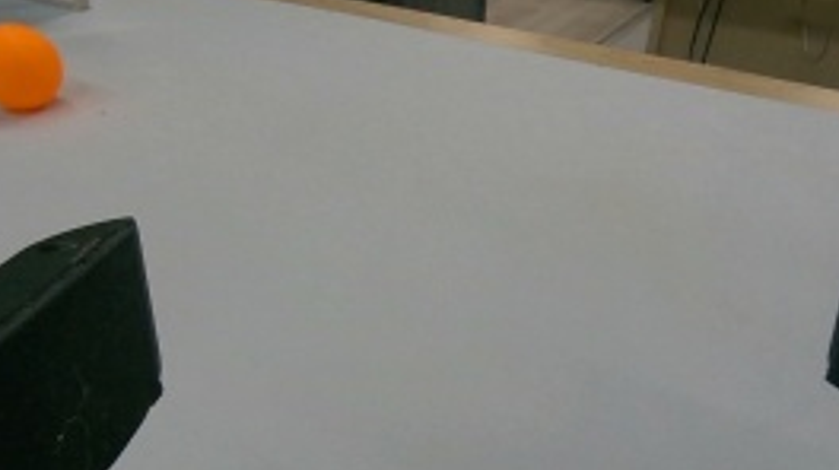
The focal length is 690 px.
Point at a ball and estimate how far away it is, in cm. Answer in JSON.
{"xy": [17, 68], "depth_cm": 32.2}
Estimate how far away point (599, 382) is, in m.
0.197
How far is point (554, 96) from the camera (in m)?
0.374
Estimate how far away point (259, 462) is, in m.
0.173
